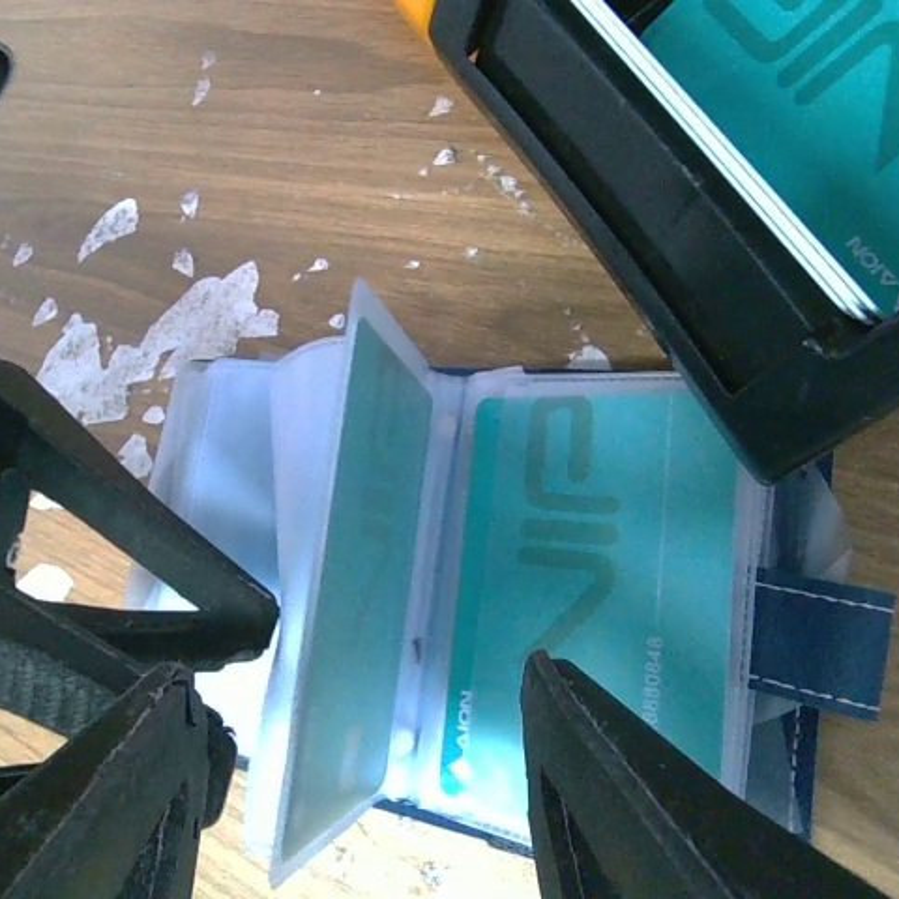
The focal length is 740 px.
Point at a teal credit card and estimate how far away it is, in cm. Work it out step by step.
Position in the image: (602, 504)
Opposite edges: (458, 594), (740, 622)
Span in the image = √((740 − 458)² + (622 − 594)²) = 283 px
Physical span ≈ 5.4 cm
Distance from the camera = focal length × physical span / span in the image = 740 × 5.4 / 283 = 14.1 cm
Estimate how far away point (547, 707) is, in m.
0.09
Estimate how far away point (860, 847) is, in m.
0.13
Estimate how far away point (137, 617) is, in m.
0.15
